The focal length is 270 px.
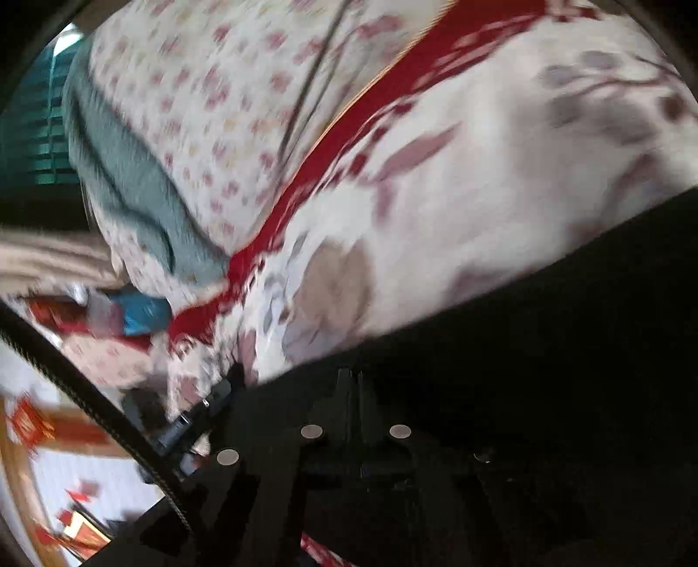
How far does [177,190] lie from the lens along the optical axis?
401 mm

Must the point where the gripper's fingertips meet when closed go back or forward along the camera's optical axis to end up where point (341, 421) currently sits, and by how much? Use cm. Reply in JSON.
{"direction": "back", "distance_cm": 3.8}

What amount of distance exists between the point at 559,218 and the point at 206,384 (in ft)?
2.499

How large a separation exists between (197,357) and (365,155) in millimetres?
682

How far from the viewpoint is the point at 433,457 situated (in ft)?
0.226

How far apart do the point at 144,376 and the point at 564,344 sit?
1.978 metres

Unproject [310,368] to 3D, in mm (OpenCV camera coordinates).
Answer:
(-26, 37, 168)

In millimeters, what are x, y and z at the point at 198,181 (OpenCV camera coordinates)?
(-266, -222, 373)

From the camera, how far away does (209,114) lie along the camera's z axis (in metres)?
0.271

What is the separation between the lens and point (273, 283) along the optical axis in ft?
0.909

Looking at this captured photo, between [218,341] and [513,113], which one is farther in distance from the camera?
[218,341]

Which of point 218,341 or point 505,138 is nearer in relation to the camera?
point 505,138

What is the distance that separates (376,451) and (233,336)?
370mm

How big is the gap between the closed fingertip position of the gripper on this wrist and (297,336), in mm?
83

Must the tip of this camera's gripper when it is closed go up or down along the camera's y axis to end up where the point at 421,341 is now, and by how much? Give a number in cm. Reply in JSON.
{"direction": "up", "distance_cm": 2.3}

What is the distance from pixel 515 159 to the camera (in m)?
0.082

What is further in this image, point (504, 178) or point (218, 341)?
point (218, 341)

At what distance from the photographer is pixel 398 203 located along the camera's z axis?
0.133m

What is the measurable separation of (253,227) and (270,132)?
19.1cm

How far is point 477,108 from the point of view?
9.8 cm

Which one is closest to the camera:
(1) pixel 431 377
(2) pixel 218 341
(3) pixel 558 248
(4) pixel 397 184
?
(3) pixel 558 248

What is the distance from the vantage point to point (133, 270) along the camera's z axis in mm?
741

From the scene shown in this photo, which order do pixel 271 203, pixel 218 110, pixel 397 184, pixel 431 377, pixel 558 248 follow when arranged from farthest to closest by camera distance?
1. pixel 271 203
2. pixel 218 110
3. pixel 397 184
4. pixel 431 377
5. pixel 558 248

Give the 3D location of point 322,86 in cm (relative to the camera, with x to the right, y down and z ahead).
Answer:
(-3.3, -24.9, 22.2)

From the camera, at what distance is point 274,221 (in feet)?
1.126

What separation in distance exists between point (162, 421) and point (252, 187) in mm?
370

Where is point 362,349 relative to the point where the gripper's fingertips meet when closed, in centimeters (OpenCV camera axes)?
(0.4, -1.7, 0.4)
